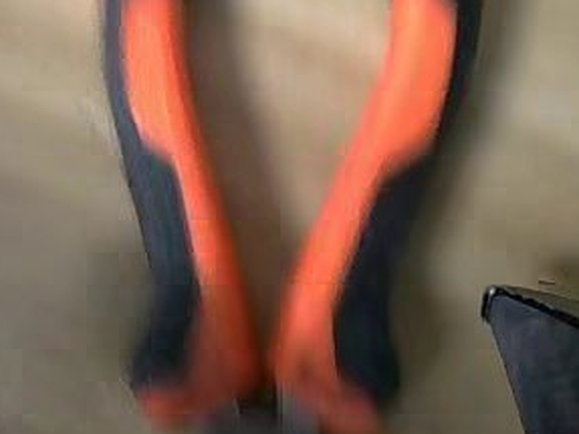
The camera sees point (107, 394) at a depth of 11.8 centimetres.
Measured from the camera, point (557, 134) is 12.2 centimetres away.
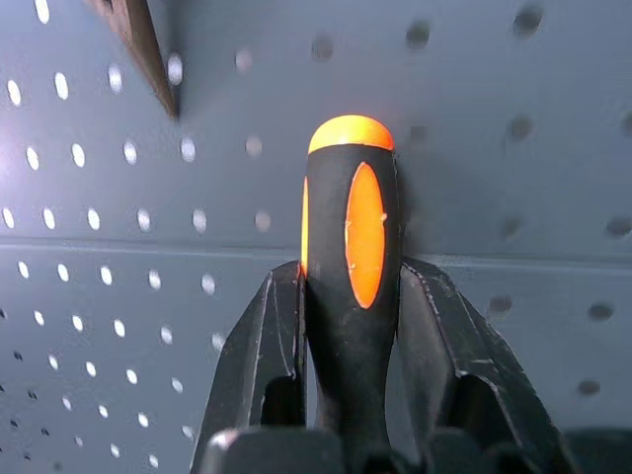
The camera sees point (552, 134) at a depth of 10.0 centimetres.
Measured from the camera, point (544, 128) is 10.0 centimetres away.
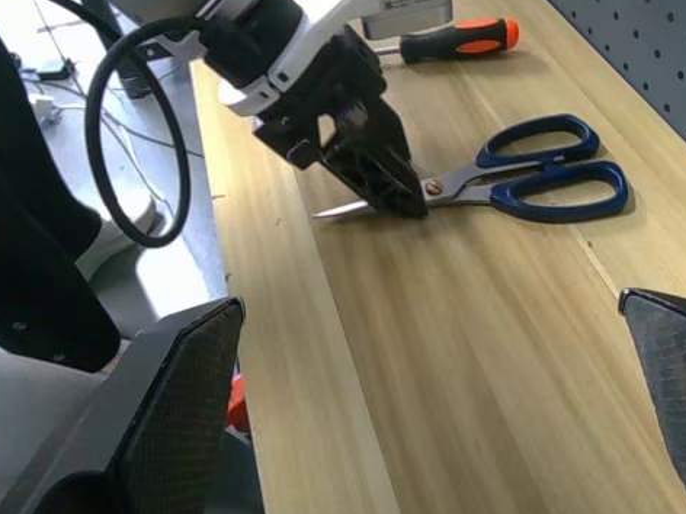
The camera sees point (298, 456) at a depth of 26.9 centimetres.
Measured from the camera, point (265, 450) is 27.3 centimetres away.
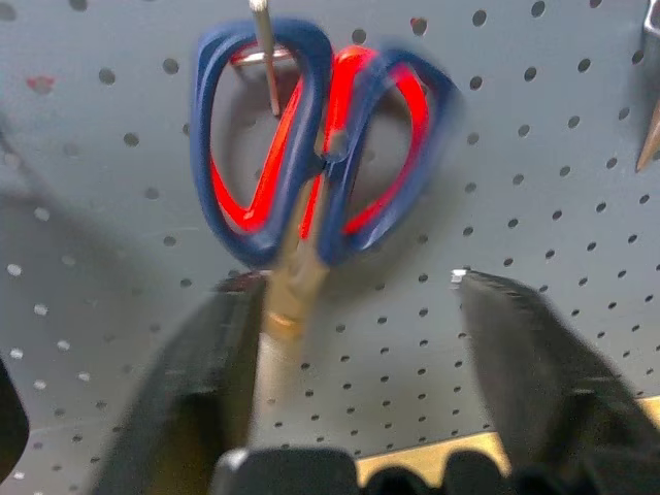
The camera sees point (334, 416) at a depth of 27.7 centimetres.
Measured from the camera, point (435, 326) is 24.4 centimetres away.
